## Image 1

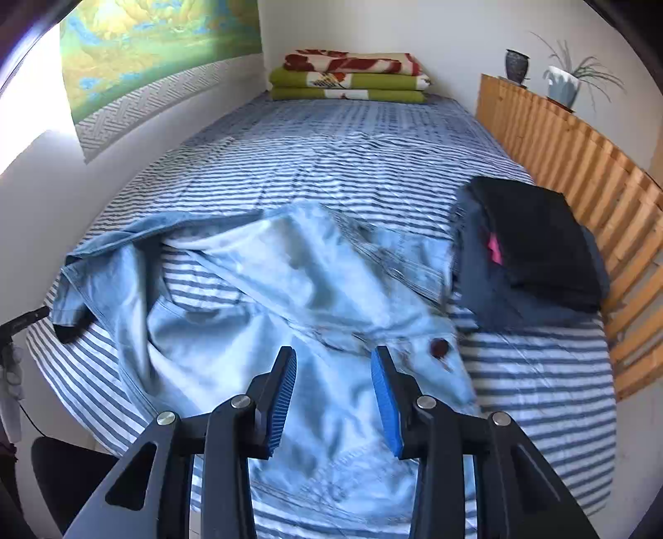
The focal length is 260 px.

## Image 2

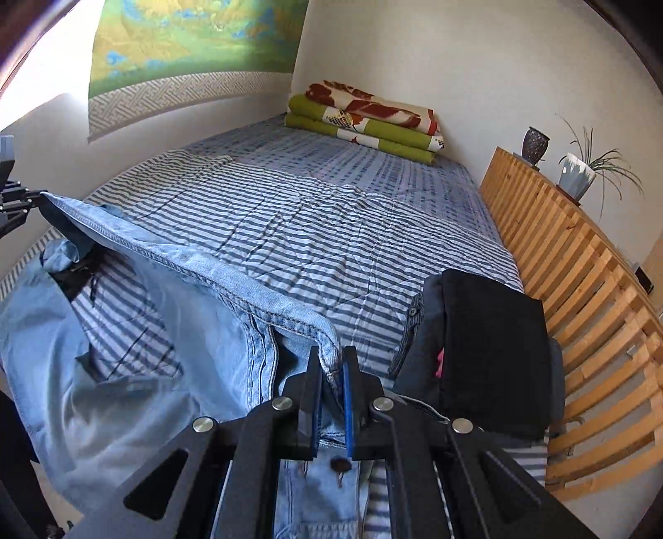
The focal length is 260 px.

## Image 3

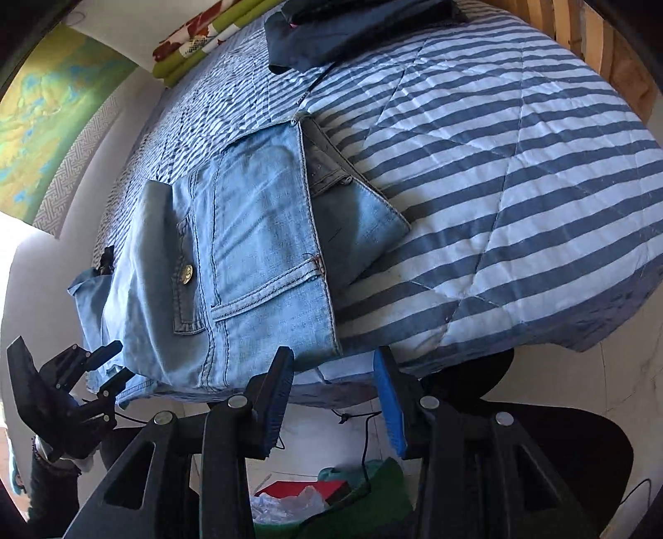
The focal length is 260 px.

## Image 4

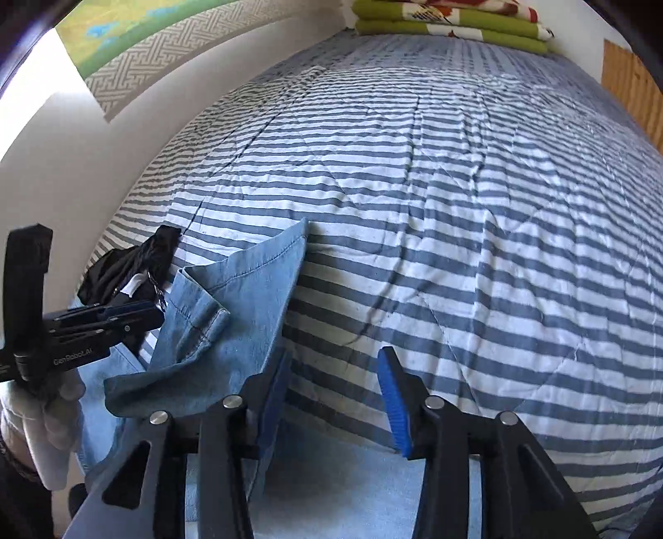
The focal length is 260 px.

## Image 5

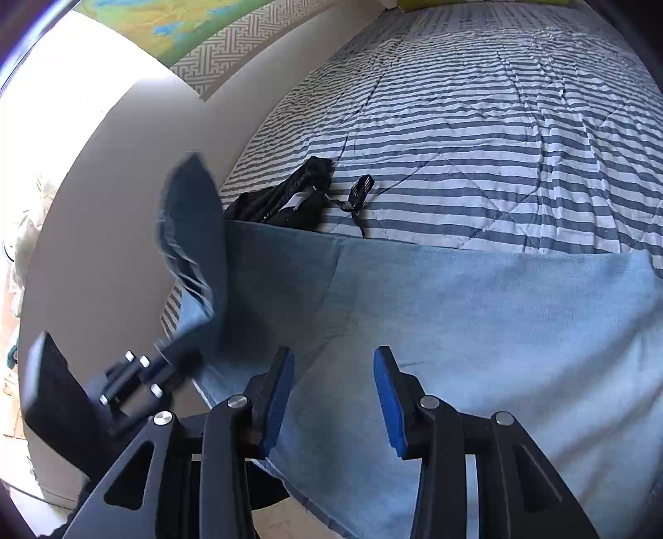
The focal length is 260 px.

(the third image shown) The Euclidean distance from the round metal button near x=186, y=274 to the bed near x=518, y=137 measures 29.0 centimetres.
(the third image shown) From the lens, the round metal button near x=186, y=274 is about 20.9 centimetres away.
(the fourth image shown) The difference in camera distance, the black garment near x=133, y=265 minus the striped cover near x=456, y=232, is 8.3 centimetres.
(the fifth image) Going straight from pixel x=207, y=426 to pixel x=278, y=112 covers 81.5 centimetres.
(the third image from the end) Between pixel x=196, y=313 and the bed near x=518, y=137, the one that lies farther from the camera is pixel x=196, y=313.
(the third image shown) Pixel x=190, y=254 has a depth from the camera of 21.1 centimetres.
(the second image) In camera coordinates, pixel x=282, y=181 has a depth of 72.2 centimetres.
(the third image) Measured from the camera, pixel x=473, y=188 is 12.6 centimetres away.
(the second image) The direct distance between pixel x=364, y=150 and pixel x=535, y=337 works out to 116.2 centimetres.
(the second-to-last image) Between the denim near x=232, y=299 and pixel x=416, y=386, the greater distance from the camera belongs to the denim near x=232, y=299.
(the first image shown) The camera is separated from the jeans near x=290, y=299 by 32.6 centimetres.
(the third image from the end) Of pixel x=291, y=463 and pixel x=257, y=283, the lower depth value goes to pixel x=257, y=283.
